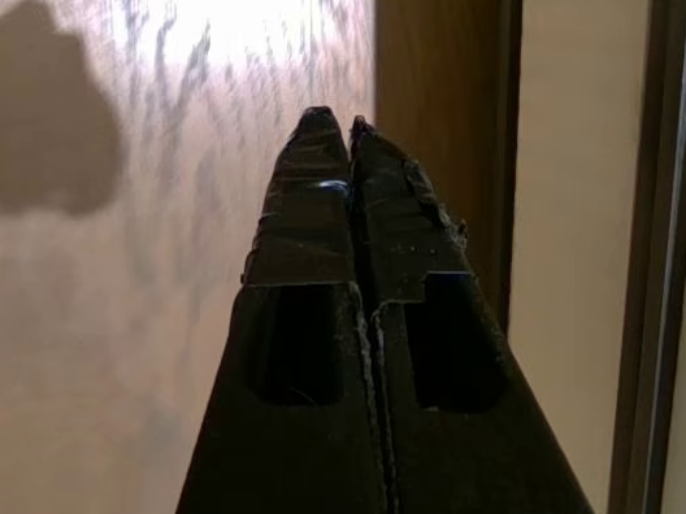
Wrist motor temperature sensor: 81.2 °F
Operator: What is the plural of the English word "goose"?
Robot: Geese
Operator: Measure how far the point seen at (664, 110) and pixel (680, 342) are from each other. Report lengths in inches. Format: JSON
Robot: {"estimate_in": 3.8}
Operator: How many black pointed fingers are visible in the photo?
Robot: There are two.
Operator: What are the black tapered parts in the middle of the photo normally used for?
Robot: They are used to grasp and hold objects.
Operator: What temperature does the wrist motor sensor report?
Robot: 81.2 °F
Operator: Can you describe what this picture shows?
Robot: A black, tape-wrapped gripper with its two fingers close together points towards a pale, shiny, streaked surface, with brown and beige vertical panels to the right.
